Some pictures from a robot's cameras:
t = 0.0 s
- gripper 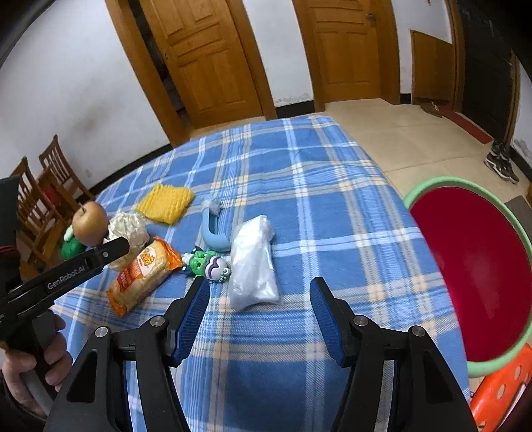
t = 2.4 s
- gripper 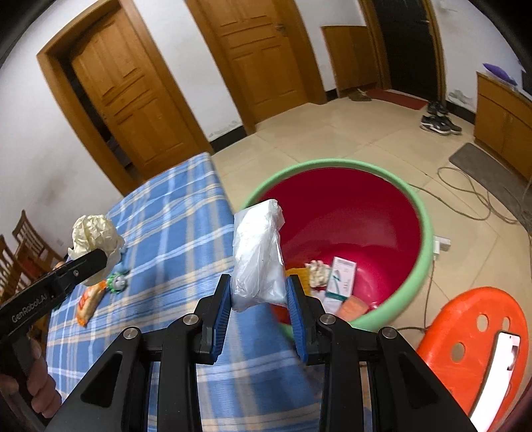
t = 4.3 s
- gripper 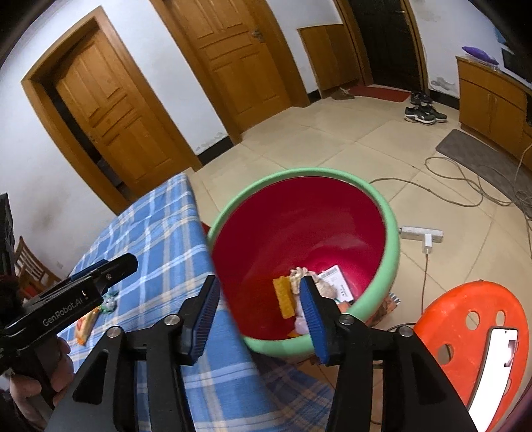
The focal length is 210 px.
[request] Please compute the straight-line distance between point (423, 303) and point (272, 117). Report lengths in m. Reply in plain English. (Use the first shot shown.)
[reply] The Euclidean distance from point (423, 303) to point (272, 117) measures 1.813 meters.
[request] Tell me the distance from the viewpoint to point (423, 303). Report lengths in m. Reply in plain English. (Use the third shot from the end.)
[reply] Measured from the camera, point (423, 303) is 0.108 meters away.
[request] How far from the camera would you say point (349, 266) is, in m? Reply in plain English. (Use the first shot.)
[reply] In camera coordinates, point (349, 266) has a depth of 0.146 meters.
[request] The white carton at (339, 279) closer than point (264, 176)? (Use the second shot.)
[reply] Yes.
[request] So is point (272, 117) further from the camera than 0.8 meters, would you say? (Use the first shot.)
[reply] Yes.
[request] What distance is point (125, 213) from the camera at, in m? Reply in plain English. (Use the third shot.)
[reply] Along the camera's viewing axis, point (125, 213) is 0.410 meters out.
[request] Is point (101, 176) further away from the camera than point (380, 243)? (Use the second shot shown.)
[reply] Yes.
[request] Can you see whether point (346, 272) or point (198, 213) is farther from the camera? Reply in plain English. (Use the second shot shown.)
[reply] Between point (198, 213) and point (346, 272), the one that lies farther from the camera is point (346, 272).
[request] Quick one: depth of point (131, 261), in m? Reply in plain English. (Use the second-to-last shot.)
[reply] Judging by eye, point (131, 261) is 0.267 meters from the camera.
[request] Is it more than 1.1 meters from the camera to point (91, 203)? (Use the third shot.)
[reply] Yes.
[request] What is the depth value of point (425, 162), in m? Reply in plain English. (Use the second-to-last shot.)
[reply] Point (425, 162) has a depth from the camera of 0.883 meters.
